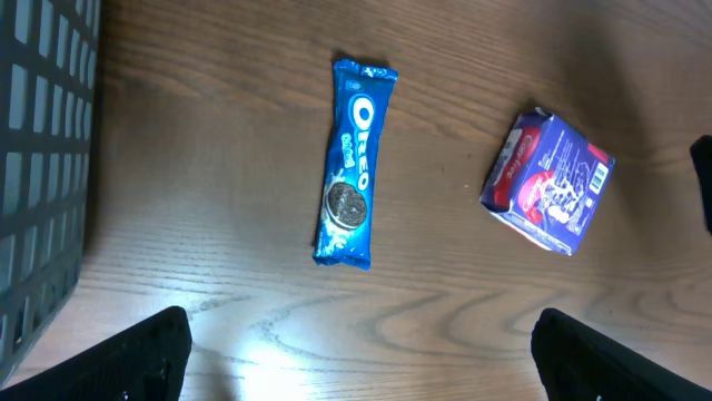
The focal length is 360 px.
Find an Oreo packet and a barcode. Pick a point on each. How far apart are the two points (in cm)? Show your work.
Oreo packet: at (364, 82), depth ~ 34.2 cm
Barcode: at (602, 170), depth ~ 41.1 cm
Difference in the image plane ~ 28.5 cm
Depth difference = 41.1 - 34.2 = 6.9 cm
Straight-line distance = sqrt(difference in the image plane**2 + depth difference**2) = sqrt(28.5**2 + 6.9**2) = 29.3 cm
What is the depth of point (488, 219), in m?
0.435
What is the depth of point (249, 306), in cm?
35.3
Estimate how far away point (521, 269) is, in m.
0.458
